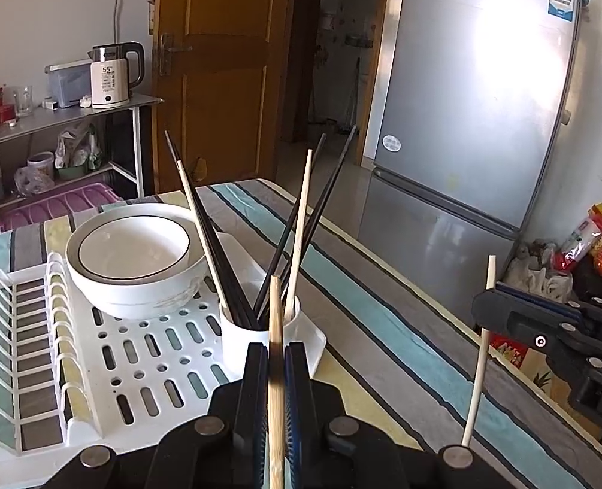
Is the point at <254, 450> more distant from the camera than 5 centimeters? Yes or no?

yes

Between the point at <580, 176> and the point at <219, 58>, how far is it? A rough figure will do.

160 centimeters

Is the point at <47, 208> or the point at <499, 191> the nearer one?

the point at <499, 191>

Let me know the depth of the point at <571, 140>. A rough figure will do.

109 centimeters

Which lies at the greater depth: the point at <577, 310> or the point at <219, 58>?

the point at <219, 58>

Find the distance between the point at <580, 176> and the camera. A rough figure will do.

110 centimeters

Find the distance between the point at <577, 310> and the point at <499, 191>. A rough figure will do.

85 centimeters

